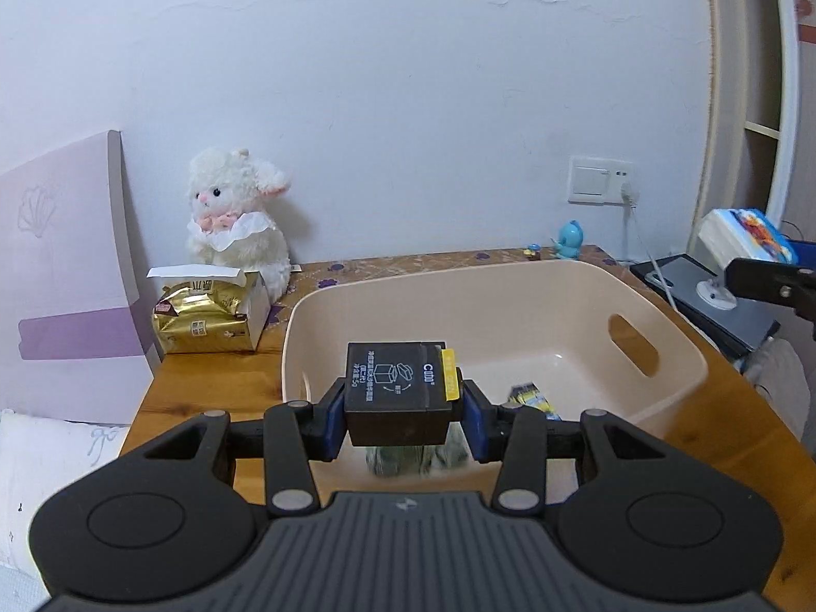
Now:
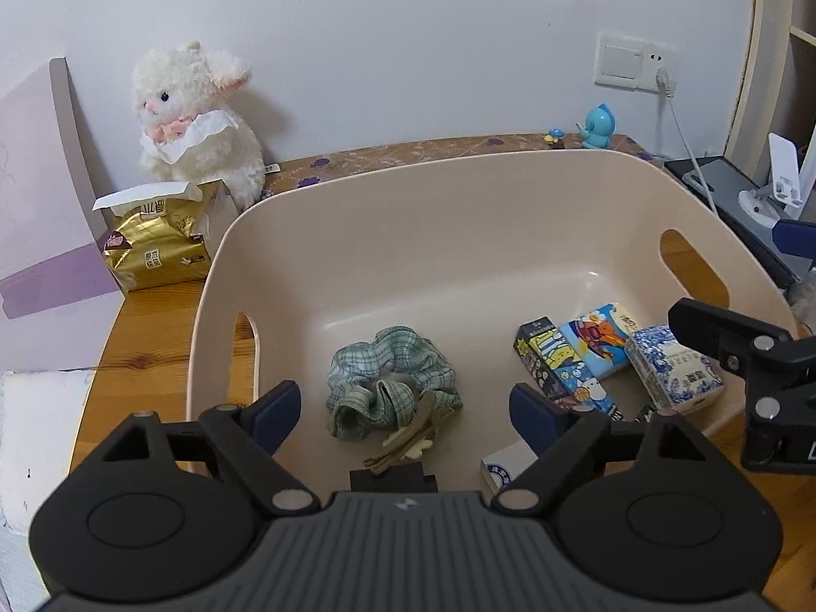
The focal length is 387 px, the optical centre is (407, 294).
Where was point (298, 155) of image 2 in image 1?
[316, 259]
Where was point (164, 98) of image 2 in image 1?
[216, 193]
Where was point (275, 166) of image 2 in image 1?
[297, 266]
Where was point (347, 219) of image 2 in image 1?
[376, 309]
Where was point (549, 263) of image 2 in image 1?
[523, 348]
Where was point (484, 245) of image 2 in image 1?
[474, 334]
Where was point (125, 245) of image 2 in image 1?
[172, 313]
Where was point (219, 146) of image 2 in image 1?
[259, 242]
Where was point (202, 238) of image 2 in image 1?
[245, 317]
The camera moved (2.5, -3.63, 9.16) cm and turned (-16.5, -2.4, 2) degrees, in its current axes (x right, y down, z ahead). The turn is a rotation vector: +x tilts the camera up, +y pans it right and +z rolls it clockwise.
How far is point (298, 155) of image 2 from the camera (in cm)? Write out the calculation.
In image 1: (316, 259)
Lens distortion: too large to triangulate
Estimated depth ≈ 52.5 cm
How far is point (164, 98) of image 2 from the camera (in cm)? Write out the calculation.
In image 1: (216, 193)
Lens distortion: too large to triangulate
Estimated depth ≈ 32.7 cm
